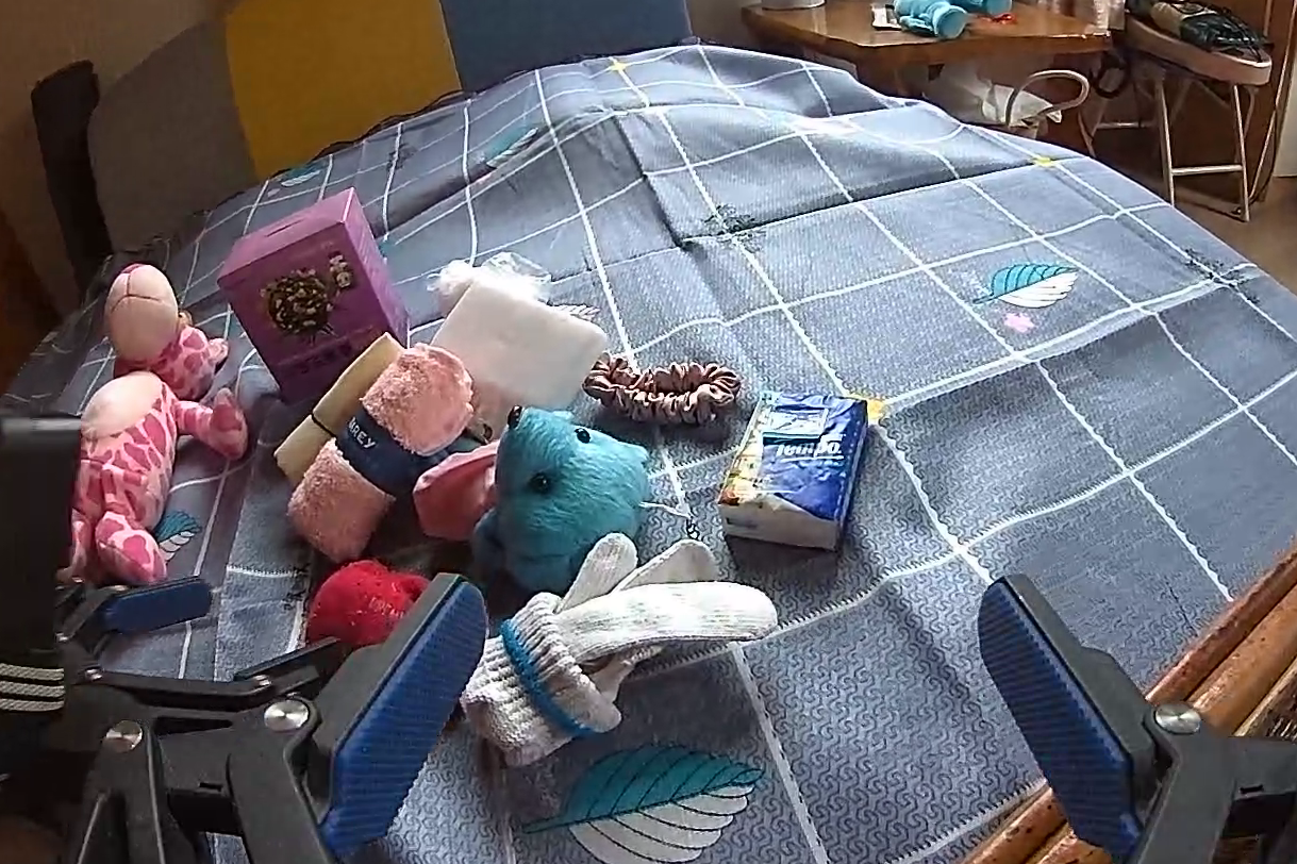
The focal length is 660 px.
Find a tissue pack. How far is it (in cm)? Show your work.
Location: (799, 462)
Edge pixels: (735, 454), (855, 481)
Size in the image = sqrt((855 - 735)^2 + (481 - 454)^2) = 123 px
True size ≈ 5.4 cm
Distance from the camera = focal length * true size / size in the image = 660 * 5.4 / 123 = 29.0 cm
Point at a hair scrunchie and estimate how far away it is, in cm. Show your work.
Location: (666, 387)
Edge pixels: (583, 386), (738, 399)
Size in the image = sqrt((738 - 583)^2 + (399 - 386)^2) = 156 px
True size ≈ 8.6 cm
Distance from the camera = focal length * true size / size in the image = 660 * 8.6 / 156 = 36.4 cm
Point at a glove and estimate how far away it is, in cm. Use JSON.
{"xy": [618, 637], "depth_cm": 20.9}
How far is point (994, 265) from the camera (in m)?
0.424
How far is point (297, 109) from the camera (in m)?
0.799
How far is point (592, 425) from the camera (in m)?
0.355
